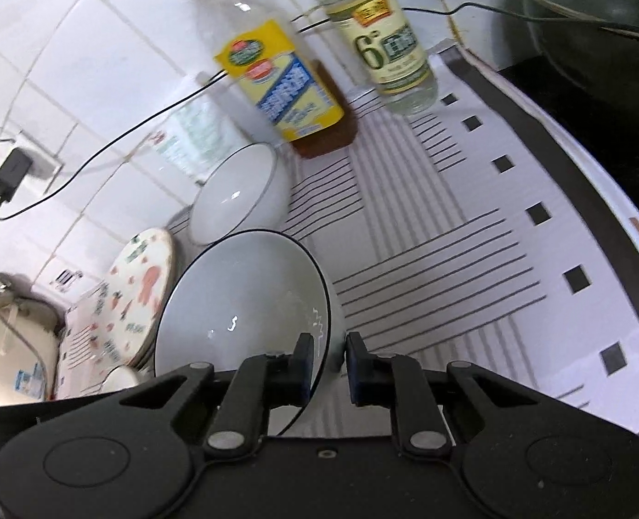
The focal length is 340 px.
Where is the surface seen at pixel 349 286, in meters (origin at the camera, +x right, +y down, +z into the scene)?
(0.023, 0.021, 0.268)

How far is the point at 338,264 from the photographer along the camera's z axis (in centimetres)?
28.4

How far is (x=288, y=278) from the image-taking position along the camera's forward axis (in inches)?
7.02

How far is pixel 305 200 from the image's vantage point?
349mm

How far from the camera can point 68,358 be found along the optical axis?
1.814ft

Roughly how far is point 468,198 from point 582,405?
0.563 feet

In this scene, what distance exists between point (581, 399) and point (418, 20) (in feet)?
1.320

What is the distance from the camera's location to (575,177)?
0.197 meters

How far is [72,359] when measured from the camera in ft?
1.766

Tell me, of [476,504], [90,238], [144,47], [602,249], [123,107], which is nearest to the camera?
[476,504]

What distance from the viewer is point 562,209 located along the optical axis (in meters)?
0.195

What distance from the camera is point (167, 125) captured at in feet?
1.193

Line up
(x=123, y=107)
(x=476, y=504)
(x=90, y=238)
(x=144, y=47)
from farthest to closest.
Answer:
(x=90, y=238), (x=123, y=107), (x=144, y=47), (x=476, y=504)

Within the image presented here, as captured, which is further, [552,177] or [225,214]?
[225,214]

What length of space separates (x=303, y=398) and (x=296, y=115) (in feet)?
0.992

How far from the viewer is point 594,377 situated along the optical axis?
0.459ft

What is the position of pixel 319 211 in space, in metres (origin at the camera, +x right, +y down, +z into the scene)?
(0.000, -0.047, 0.328)

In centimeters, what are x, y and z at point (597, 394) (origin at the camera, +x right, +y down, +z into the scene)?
(15.7, 7.6, 13.4)

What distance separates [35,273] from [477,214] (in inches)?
31.70

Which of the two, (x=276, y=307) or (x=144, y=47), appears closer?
(x=276, y=307)

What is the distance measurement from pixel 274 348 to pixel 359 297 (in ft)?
0.324

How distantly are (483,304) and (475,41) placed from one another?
34.6 cm

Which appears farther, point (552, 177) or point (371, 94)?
point (371, 94)
